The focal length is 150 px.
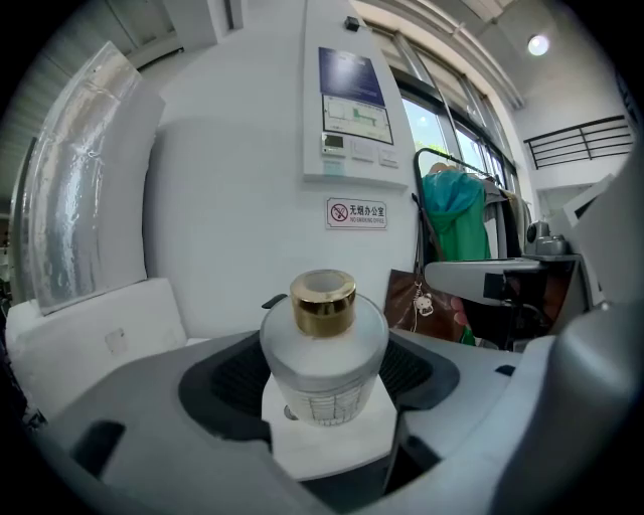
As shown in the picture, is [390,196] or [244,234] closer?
[244,234]

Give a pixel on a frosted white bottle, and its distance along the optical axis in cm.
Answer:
(324,357), 7.1 cm

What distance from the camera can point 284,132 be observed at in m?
0.45

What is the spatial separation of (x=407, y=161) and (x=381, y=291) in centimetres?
55.5

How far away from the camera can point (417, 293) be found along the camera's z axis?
1.614 feet

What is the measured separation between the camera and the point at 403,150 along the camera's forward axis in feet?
1.69

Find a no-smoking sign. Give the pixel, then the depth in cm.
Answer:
(357,214), 54.0 cm

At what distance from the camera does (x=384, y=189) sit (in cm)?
55.0

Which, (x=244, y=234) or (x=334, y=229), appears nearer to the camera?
(x=244, y=234)

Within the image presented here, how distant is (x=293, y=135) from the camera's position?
45.9 centimetres

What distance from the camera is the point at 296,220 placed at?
496 mm

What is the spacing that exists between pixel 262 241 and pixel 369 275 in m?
0.41

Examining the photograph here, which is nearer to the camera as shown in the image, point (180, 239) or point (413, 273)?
point (180, 239)

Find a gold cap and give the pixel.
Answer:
(322,303)

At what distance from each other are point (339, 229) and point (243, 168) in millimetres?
399

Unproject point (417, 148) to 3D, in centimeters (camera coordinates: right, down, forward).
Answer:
(44.2, -50.0, 53.7)

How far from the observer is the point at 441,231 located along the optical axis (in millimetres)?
566

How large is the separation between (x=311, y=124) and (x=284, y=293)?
0.61 meters

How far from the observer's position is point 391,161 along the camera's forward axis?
503 mm

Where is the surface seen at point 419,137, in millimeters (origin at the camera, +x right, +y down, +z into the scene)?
(766, -935, 872)
